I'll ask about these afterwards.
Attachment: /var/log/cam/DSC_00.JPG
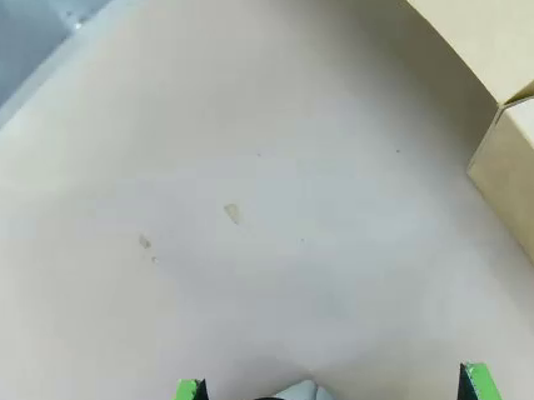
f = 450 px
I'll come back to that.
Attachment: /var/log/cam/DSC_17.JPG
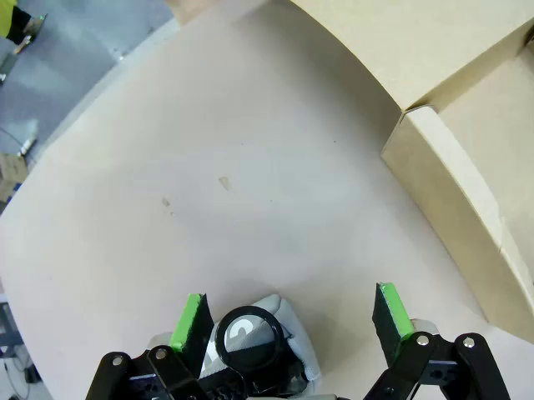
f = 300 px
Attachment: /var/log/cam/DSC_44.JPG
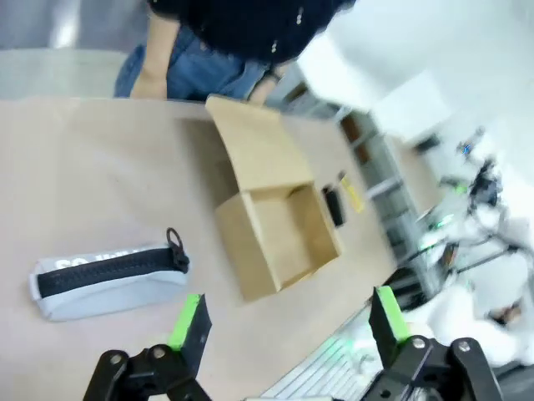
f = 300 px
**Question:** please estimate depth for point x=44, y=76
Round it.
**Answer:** It's roughly 107 cm from the lens.

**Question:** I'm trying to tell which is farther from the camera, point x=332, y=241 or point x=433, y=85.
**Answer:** Point x=433, y=85, I'd say.

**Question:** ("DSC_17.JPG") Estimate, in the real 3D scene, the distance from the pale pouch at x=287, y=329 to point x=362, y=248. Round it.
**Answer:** They're about 9 cm apart.

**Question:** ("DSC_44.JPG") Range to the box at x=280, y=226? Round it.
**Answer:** 68 cm from the camera.

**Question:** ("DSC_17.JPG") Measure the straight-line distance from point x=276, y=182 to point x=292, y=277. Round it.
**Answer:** My estimate is 8 cm.

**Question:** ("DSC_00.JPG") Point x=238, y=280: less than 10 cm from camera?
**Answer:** No.

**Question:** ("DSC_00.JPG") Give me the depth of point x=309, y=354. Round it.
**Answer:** Maybe 23 cm.

